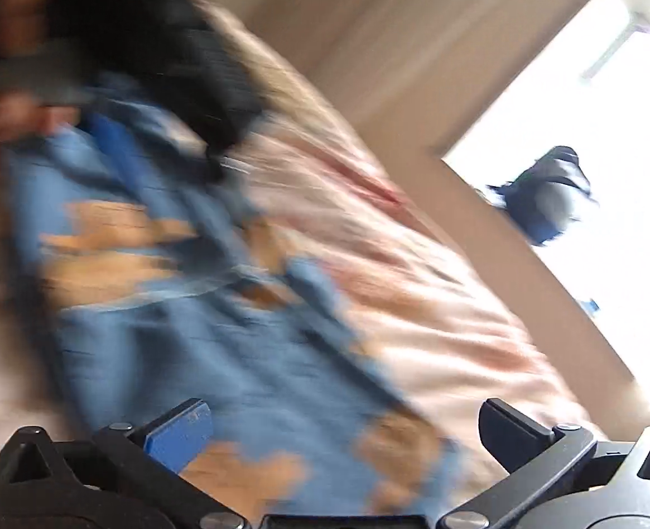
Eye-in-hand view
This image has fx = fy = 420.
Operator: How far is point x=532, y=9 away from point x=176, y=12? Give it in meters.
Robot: 1.901
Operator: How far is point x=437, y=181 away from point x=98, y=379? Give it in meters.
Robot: 1.694
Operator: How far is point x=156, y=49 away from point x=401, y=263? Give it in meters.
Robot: 0.331
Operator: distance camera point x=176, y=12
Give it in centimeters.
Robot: 12.3
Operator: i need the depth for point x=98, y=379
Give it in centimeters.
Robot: 15.5
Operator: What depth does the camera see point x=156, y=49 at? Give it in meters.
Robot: 0.130
